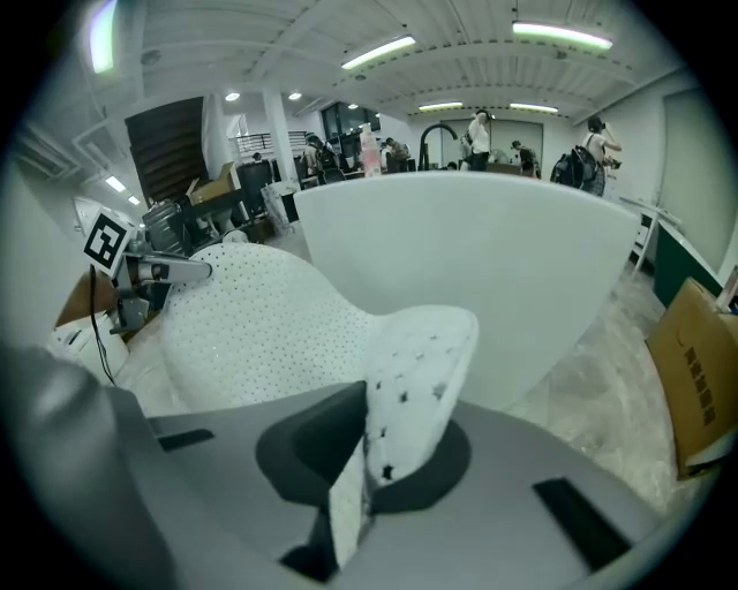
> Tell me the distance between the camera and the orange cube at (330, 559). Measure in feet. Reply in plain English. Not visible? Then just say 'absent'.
absent
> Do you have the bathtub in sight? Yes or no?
Yes
